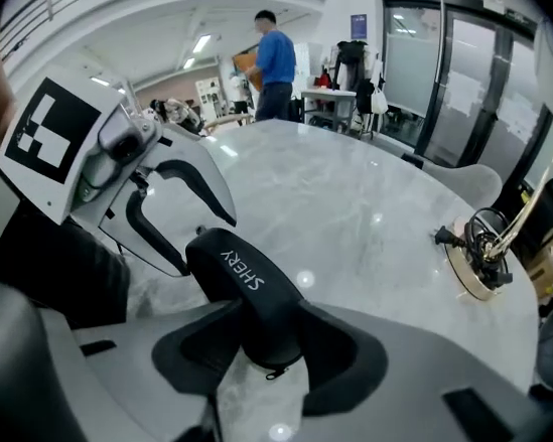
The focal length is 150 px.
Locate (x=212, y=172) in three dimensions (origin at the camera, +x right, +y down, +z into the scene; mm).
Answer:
(-60, -46, 133)

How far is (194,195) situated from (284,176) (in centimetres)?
19.3

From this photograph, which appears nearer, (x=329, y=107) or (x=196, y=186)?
(x=196, y=186)

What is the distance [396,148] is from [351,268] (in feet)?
9.891

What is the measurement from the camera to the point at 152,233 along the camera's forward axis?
0.360 feet

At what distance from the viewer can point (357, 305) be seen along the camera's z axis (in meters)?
0.140

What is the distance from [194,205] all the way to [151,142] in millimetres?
196

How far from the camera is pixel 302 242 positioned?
199mm

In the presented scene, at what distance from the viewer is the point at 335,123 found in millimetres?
1837

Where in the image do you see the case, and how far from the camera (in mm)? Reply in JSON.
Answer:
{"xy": [248, 288], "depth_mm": 115}

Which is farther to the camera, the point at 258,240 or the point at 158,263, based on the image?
the point at 258,240

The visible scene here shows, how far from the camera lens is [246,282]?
0.391ft

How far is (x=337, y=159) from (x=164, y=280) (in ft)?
1.378

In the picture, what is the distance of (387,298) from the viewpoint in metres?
0.139

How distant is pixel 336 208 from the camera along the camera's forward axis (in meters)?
0.235

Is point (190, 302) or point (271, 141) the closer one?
point (190, 302)

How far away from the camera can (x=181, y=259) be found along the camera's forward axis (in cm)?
13.2

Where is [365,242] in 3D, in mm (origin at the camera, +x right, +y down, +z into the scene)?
(121, 28, 191)
